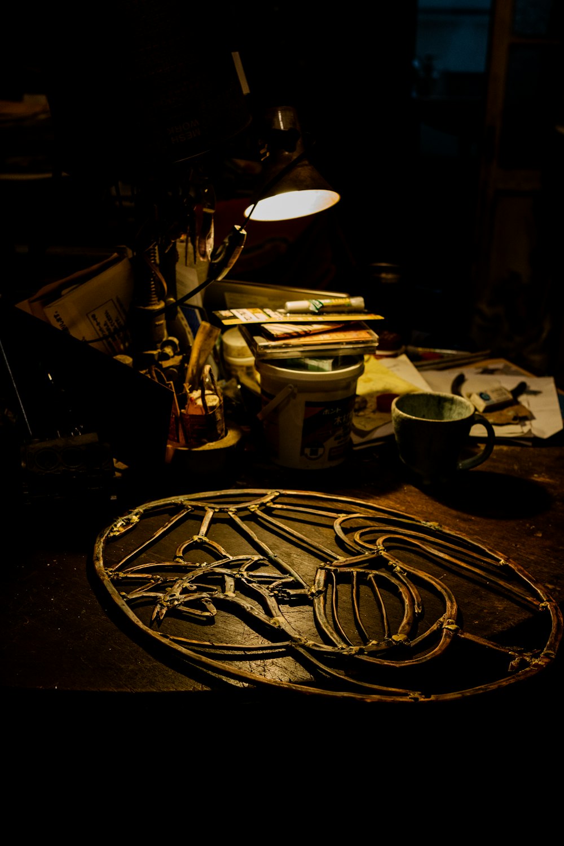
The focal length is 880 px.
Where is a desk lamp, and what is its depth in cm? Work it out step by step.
Pixel: (276, 189)
Edges: (176, 304), (301, 131)
Size in the image = √((301 − 176)² + (304 − 131)²) = 213 px
True size ≈ 28.8 cm
Depth = focal length × true size ÷ size in the image = 880 × 28.8 ÷ 213 = 119.0 cm
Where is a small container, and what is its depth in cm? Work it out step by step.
Pixel: (308, 410)
Edges: (298, 468), (318, 362)
Size in the image = √((318 − 298)² + (468 − 362)²) = 108 px
True size ≈ 15.1 cm
Depth = focal length × true size ÷ size in the image = 880 × 15.1 ÷ 108 = 123.0 cm
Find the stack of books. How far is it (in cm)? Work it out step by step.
Pixel: (303, 331)
Edges: (223, 325), (377, 336)
Size in the image = √((377 − 223)² + (336 − 325)²) = 154 px
True size ≈ 22.5 cm
Depth = focal length × true size ÷ size in the image = 880 × 22.5 ÷ 154 = 128.6 cm
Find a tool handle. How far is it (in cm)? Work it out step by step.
Pixel: (201, 353)
Edges: (189, 389), (210, 323)
Size in the image = √((210 − 189)² + (389 − 323)²) = 69 px
True size ≈ 9.7 cm
Depth = focal length × true size ÷ size in the image = 880 × 9.7 ÷ 69 = 123.7 cm
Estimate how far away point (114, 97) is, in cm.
105.0
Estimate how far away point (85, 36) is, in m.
1.03
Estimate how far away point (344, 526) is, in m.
1.16
